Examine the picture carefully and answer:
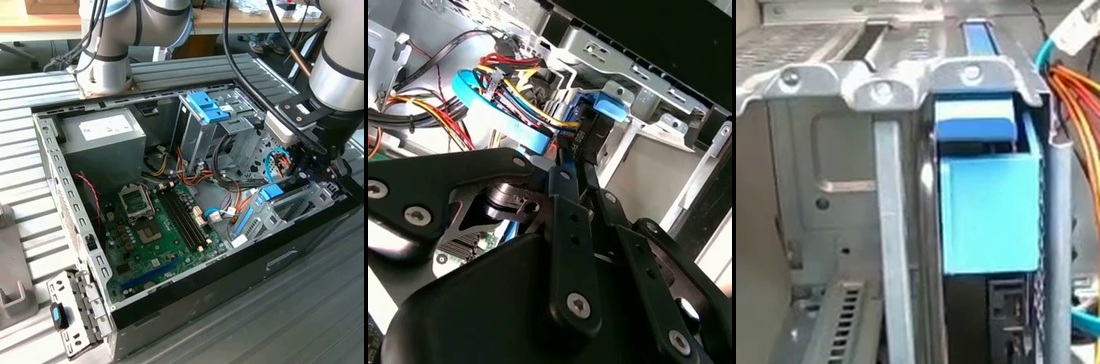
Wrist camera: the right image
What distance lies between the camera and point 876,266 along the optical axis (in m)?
0.330

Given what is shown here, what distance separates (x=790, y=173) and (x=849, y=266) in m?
0.051

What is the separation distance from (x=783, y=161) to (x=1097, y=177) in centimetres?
13.9

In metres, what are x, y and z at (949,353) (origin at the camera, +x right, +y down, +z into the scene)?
(0.008, 0.041, 0.172)

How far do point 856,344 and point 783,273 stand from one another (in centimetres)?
5.6

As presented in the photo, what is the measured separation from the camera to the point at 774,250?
30.2 cm

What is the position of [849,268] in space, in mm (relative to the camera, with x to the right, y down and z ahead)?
(-31, 39, 331)

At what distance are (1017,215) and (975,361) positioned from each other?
41 millimetres

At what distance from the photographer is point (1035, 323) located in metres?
0.170

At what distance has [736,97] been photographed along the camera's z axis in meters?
0.152

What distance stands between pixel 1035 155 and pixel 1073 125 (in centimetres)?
12.1

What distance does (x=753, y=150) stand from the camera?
0.924 ft

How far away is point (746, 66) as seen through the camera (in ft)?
0.612

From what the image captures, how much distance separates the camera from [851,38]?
236 millimetres

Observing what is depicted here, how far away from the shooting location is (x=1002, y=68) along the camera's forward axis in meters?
0.142

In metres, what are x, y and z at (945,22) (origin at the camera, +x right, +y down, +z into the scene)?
(0.011, -0.062, 0.270)

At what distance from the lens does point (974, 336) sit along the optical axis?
17.0 cm

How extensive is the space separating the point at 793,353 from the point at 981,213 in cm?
14.9
